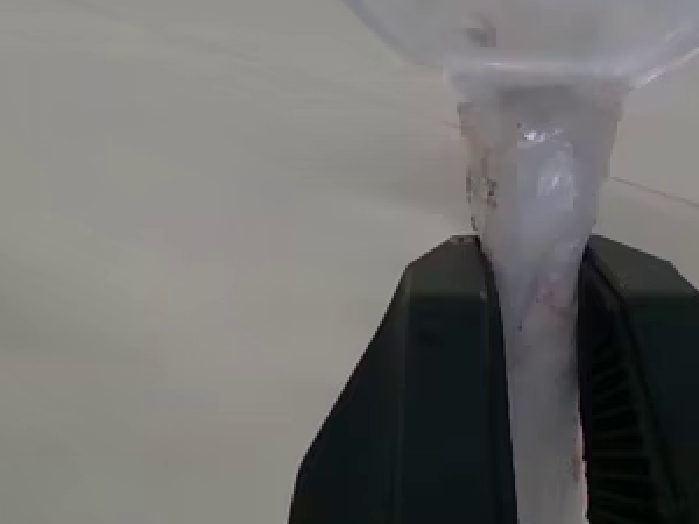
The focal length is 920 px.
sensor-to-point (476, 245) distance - 0.090m
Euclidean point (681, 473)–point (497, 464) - 0.013m
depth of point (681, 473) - 0.062m
